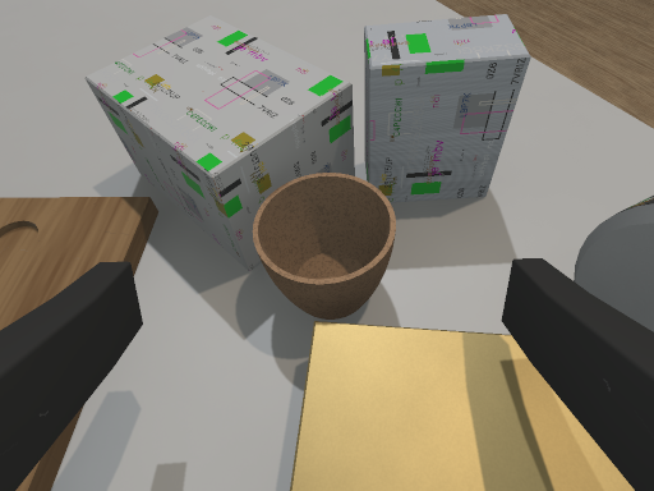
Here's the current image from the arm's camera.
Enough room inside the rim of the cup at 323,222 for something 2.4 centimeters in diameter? yes
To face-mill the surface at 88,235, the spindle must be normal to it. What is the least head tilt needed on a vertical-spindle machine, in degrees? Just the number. 0
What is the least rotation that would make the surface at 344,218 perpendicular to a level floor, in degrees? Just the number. 12
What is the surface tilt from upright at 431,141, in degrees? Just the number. 0
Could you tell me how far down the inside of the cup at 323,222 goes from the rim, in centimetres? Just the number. 4.1
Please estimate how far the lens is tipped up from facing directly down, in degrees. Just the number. 37
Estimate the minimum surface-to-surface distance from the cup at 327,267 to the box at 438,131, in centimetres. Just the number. 2.4
